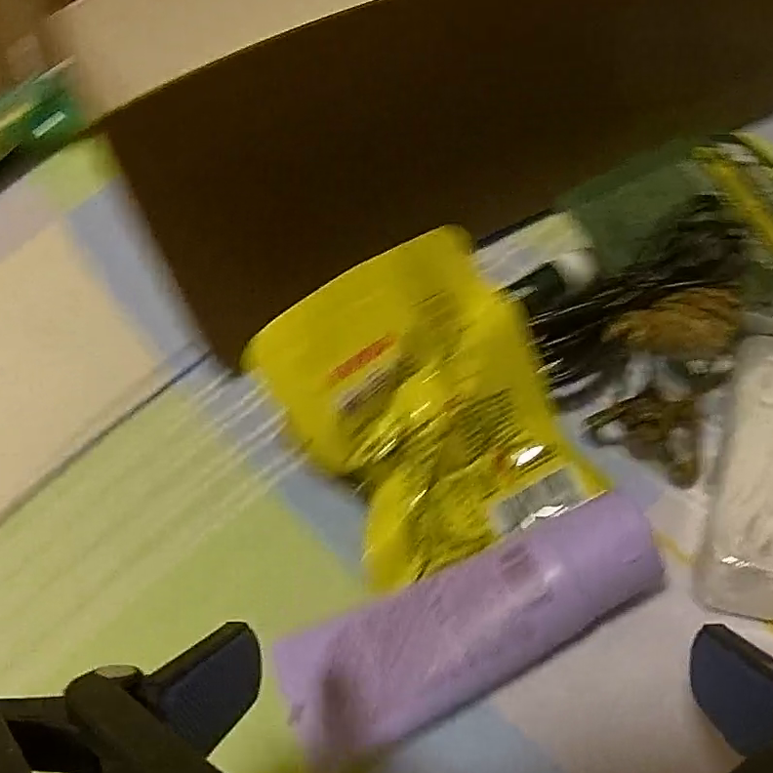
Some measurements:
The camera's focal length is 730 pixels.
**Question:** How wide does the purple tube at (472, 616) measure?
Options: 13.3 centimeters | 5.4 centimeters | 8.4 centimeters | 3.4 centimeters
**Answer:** 3.4 centimeters

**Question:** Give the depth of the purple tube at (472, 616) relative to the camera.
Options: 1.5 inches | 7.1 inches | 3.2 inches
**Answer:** 7.1 inches

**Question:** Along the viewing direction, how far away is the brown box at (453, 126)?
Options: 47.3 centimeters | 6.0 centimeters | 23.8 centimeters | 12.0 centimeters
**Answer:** 23.8 centimeters

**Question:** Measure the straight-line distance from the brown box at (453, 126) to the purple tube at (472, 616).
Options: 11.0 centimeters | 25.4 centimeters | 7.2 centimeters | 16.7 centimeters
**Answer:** 16.7 centimeters

